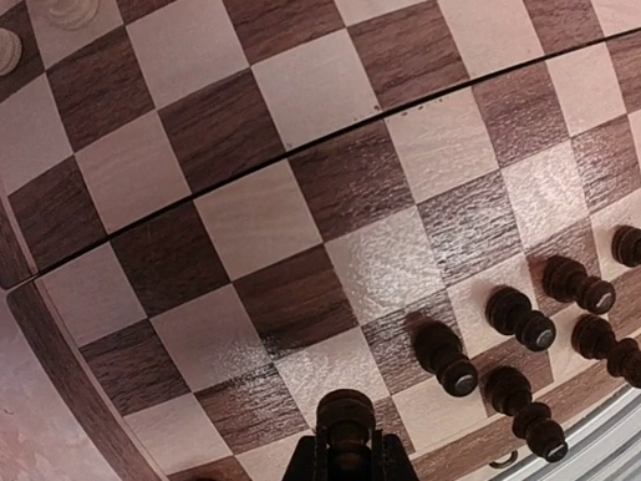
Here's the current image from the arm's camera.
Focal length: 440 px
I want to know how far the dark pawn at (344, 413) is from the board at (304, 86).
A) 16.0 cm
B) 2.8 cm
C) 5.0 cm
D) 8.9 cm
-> D
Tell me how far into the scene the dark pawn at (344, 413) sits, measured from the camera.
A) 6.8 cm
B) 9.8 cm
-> B
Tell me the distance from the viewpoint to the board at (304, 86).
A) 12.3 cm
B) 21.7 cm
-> A
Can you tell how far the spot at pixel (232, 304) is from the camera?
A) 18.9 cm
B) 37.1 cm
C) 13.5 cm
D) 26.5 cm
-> C
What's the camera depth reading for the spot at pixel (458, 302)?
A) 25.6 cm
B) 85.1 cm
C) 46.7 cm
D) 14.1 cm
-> D
